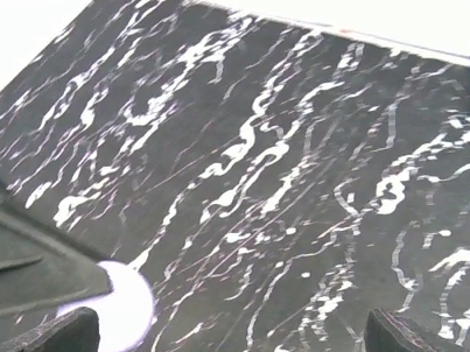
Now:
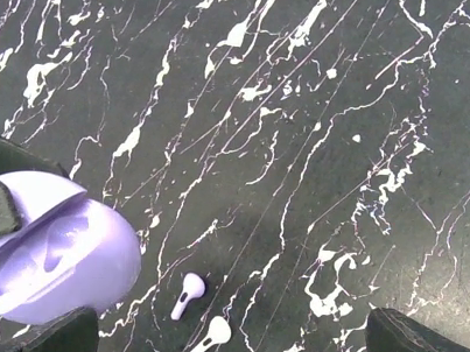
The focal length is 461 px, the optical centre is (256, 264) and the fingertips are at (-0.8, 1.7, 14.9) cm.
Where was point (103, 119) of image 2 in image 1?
[119, 242]
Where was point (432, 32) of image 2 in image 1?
[357, 213]
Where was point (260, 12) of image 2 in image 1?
[244, 186]
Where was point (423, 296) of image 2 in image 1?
out of view
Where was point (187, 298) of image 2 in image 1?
out of view
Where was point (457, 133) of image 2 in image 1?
[370, 277]
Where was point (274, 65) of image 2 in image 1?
[251, 221]
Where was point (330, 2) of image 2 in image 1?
[293, 186]
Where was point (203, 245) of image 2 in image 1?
[189, 341]
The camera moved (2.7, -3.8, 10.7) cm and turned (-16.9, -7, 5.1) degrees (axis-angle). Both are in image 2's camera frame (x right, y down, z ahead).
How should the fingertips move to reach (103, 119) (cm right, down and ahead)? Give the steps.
Same point in image 1: (119, 242)
Lens distortion: small
Corrected for the turn = (119, 242) rotated by (16.9, 7, -5.1) degrees = (165, 113)
Parallax in x = 165 - 103 = 62 px
Pixels from centre = 165 - 256 = -91 px
Depth = (focal length × move right - pixels from centre × move ahead) / parallax = (461 × 2.7 - (-91) × 10.7) / 62 = (1244.7 - (-973.7)) / 62 = 2218.4 / 62 = 35.8 cm
Right of the camera = (x - centre x) × depth / focal length = (103 - 256) × 35.8 / 461 = -11.9 cm
Down from the camera = (y - centre y) × depth / focal length = (119 - 264) × 35.8 / 461 = -11.3 cm
From the fingertips = (right, down, depth) - fingertips = (-11.9, -11.3, 35.8) - (-0.8, 1.7, 14.9) = (-11.1, -13.0, 20.9) cm
Would the fingertips close on that exact spot? no
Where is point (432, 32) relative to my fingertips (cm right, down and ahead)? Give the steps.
Same point in image 1: (357, 213)
Lens distortion: small, but the point shifts too little to triangulate reliably
Depth by eye ≈ 27.1 cm
Right of the camera ≈ 10.5 cm
Down from the camera ≈ -13.8 cm
From the fingertips = (right, down, depth) - fingertips = (10.5, -13.8, 27.1) - (-0.8, 1.7, 14.9) = (11.3, -15.5, 12.2) cm
Would the fingertips close on that exact spot? no
